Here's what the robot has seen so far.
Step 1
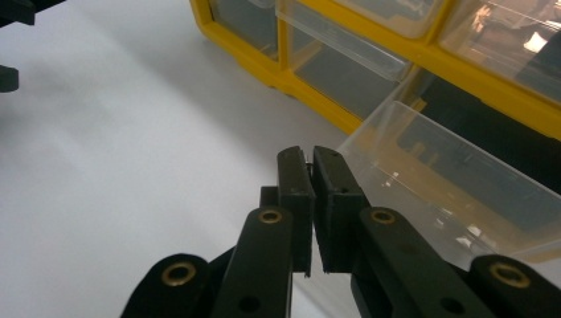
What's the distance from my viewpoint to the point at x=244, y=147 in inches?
11 inches.

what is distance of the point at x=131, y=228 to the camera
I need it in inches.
9 inches.

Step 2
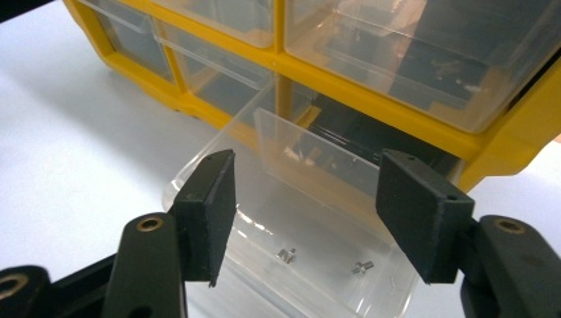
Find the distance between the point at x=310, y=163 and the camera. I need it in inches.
8 inches.

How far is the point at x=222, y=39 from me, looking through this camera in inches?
7 inches.

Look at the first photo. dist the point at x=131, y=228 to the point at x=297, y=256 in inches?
8 inches.

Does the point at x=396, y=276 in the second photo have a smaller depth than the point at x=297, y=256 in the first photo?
No.

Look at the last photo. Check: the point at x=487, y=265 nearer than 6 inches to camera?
Yes.

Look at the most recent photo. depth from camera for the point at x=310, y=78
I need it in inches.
7 inches.

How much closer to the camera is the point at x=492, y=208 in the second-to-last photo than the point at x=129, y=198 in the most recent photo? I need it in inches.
3 inches.

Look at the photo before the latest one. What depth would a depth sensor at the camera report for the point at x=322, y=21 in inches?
8 inches.

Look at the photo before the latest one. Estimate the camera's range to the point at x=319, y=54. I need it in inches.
10 inches.

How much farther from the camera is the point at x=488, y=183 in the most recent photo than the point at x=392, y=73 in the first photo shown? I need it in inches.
3 inches.

